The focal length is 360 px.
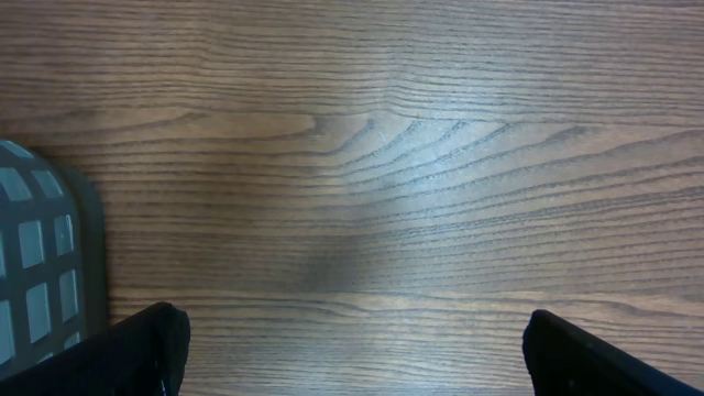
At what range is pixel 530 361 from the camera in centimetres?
9.4

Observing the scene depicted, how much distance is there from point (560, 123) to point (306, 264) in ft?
0.665

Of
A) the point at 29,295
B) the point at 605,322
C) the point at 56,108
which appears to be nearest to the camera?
the point at 29,295

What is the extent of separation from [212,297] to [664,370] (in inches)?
13.33

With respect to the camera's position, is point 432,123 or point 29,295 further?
point 432,123

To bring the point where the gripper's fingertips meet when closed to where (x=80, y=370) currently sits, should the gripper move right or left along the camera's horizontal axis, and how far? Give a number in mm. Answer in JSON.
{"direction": "left", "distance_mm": 47}

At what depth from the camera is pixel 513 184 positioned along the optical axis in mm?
250

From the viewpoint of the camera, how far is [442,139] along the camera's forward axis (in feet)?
0.807

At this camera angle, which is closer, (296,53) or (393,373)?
(296,53)

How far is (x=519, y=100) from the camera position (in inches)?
9.64

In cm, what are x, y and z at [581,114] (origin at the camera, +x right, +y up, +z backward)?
(15.9, 5.9, -24.7)

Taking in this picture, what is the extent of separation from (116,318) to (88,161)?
111mm

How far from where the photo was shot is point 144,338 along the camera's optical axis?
0.080m

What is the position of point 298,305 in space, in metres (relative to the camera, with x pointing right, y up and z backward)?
(-0.039, -0.075, -0.253)

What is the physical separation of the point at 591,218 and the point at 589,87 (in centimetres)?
9.2

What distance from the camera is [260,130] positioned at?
0.242m

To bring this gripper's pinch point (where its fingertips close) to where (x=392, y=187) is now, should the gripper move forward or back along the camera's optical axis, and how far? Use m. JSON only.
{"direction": "forward", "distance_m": 0.153}

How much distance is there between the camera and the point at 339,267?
0.826 ft

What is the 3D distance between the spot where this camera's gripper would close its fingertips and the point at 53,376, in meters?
0.061

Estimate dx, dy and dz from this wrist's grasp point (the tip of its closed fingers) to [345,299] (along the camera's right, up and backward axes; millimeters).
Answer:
(-5, -38, -159)

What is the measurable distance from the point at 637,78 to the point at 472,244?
16.2 centimetres

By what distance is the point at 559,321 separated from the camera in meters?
0.083

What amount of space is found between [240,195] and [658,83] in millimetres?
301

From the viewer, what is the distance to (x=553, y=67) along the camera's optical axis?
244 mm

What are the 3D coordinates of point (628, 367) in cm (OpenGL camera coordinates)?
(5.0, -3.1, -6.4)

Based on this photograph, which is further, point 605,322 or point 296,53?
point 605,322

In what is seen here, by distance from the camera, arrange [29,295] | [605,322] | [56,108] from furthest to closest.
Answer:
[605,322], [56,108], [29,295]
